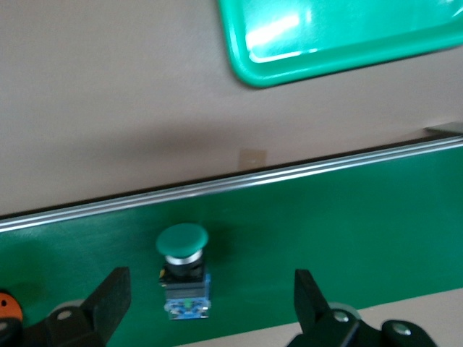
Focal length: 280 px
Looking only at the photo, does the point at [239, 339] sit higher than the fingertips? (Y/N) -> N
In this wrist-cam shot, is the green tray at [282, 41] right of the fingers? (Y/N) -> Y
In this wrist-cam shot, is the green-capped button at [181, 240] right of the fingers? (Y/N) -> N
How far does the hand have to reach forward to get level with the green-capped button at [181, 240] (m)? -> 0.061 m
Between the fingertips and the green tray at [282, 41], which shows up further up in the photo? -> the green tray at [282, 41]
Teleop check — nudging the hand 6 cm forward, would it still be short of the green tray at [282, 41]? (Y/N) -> Y
